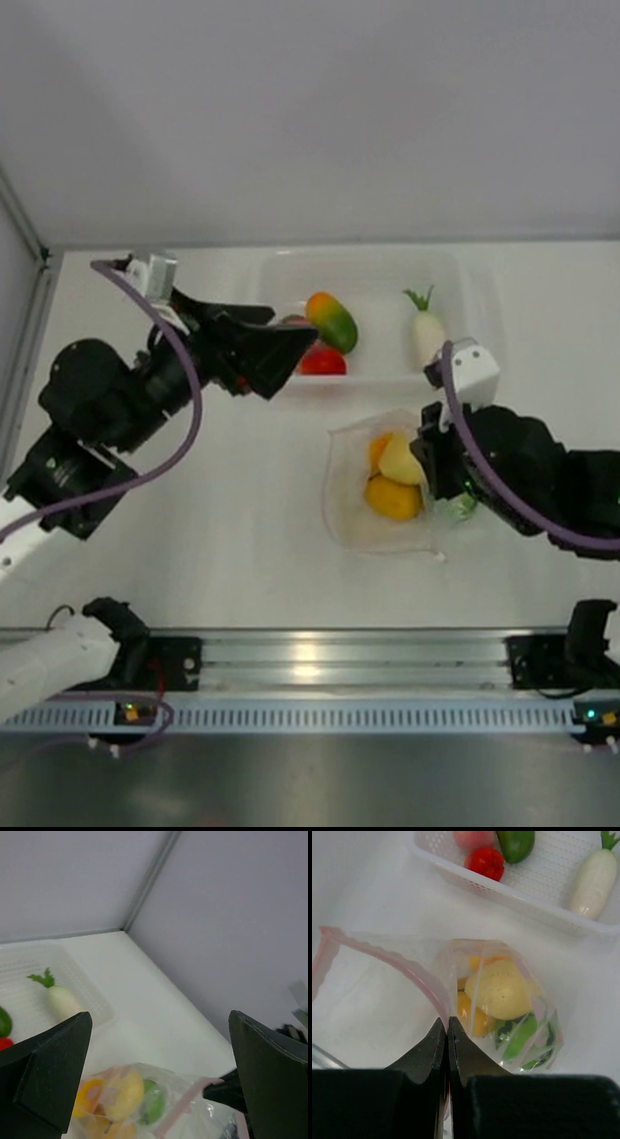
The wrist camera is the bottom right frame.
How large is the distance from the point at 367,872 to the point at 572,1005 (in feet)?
1.47

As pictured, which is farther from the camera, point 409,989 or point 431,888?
point 431,888

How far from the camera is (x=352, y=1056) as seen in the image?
0.41 metres

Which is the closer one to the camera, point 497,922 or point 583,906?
point 583,906

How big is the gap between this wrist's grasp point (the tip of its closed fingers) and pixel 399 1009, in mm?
289

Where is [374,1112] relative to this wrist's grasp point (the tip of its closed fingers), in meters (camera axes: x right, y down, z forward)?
(0.000, -0.006, -0.119)

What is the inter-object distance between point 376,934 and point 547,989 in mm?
313

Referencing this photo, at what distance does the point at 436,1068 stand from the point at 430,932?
1.289 feet

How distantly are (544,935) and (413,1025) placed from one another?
0.27m

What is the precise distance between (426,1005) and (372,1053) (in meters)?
0.12

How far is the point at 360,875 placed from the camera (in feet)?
1.58

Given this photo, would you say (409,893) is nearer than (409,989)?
No

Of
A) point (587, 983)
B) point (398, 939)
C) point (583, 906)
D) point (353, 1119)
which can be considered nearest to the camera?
point (353, 1119)

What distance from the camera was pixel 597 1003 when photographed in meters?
0.41

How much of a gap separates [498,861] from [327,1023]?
1.285 feet

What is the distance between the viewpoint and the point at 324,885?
48.2 cm

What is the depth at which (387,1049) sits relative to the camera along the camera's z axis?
40.5 cm

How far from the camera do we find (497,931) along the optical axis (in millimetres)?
440

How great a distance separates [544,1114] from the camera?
0.03 m

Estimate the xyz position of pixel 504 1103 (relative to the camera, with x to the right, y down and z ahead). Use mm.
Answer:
(5, 15, 32)

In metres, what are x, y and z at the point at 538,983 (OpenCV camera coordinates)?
(0.116, -0.001, 0.410)

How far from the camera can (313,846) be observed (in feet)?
1.66

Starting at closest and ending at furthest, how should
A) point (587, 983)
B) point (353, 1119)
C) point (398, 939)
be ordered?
point (353, 1119)
point (587, 983)
point (398, 939)

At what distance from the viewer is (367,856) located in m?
0.49

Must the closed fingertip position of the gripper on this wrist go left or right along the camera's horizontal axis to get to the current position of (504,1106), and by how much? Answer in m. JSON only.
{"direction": "right", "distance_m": 0.016}

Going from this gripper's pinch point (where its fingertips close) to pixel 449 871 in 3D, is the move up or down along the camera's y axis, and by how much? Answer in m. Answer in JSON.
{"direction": "up", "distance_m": 0.185}

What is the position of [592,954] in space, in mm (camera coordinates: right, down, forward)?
(208, -50, 422)
